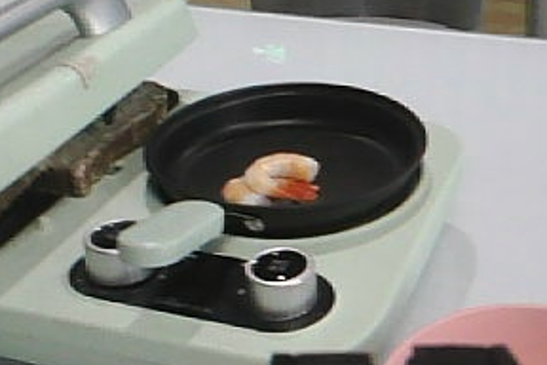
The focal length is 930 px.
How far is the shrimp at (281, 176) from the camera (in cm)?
51.7
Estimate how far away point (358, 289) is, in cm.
44.3
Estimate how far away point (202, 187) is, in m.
0.537
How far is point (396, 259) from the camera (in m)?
0.467
